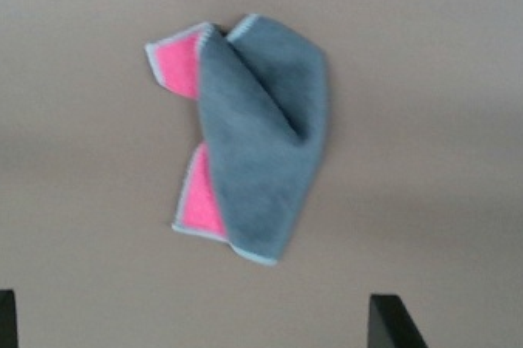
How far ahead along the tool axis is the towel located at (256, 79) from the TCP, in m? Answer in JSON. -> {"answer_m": 0.326}
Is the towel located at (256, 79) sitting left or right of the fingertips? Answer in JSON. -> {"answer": "right"}
